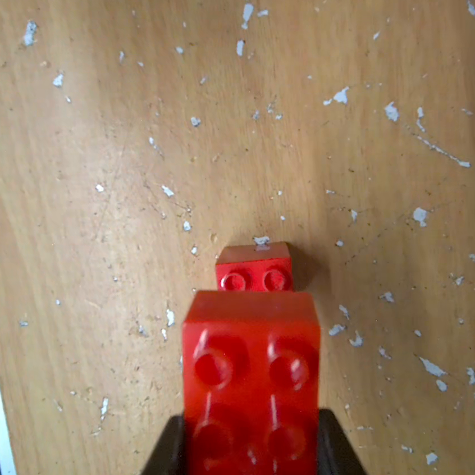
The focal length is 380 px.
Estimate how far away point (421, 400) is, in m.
0.195
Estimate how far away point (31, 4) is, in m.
0.188
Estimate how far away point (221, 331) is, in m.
0.082
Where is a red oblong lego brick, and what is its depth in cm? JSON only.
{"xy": [251, 336], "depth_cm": 8.2}
